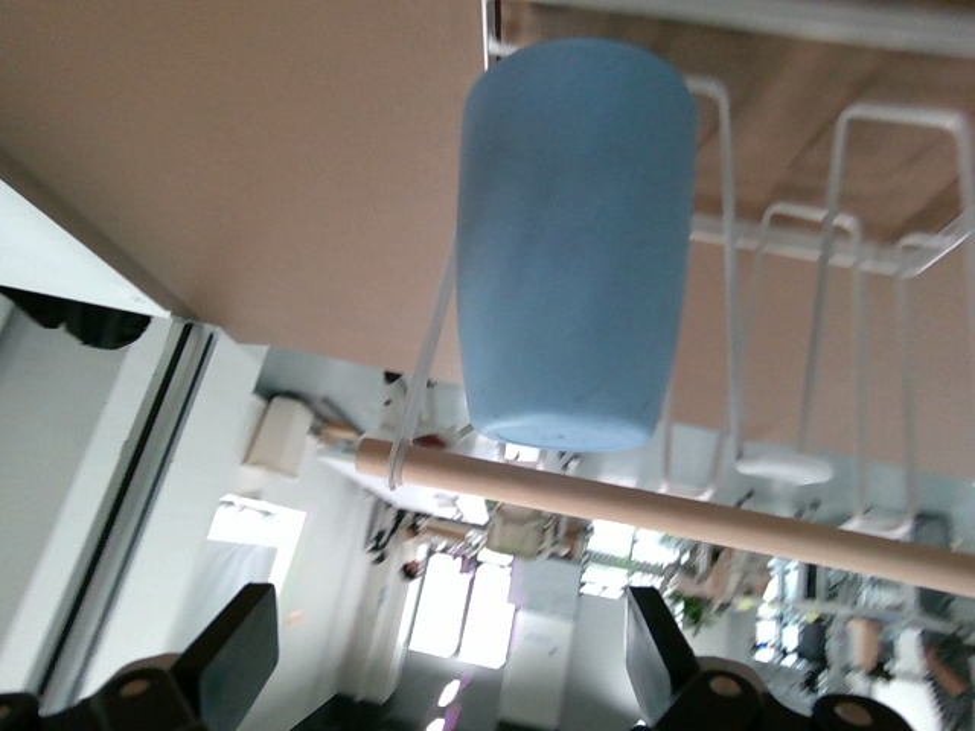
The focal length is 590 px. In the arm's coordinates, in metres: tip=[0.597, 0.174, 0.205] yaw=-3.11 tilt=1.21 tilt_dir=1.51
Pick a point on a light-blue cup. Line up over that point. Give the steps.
Light-blue cup: pixel (572, 245)
Spot straight below the gripper: (491, 420)
Offset right in the picture ≈ 0.014 m
Offset up in the picture ≈ 0.025 m
Picture right, in the arm's axes = (cos(yaw), sin(yaw)) = (cos(-3.11), sin(-3.11)) = (-1.000, -0.032)
Picture up, in the arm's axes = (-sin(yaw), cos(yaw)) = (0.032, -1.000)
Move = offset right × picture right + offset up × picture up = 0.014 × (-1.000, -0.032) + 0.025 × (0.032, -1.000) = (-0.013, -0.025) m
New position = tip + move = (0.597, 0.174) + (-0.013, -0.025) = (0.584, 0.149) m
Distance to move = √((-0.013)² + (-0.025)²) = 0.028 m
Lined up already (within 0.02 m)? 0.028 ≥ 0.02, so no
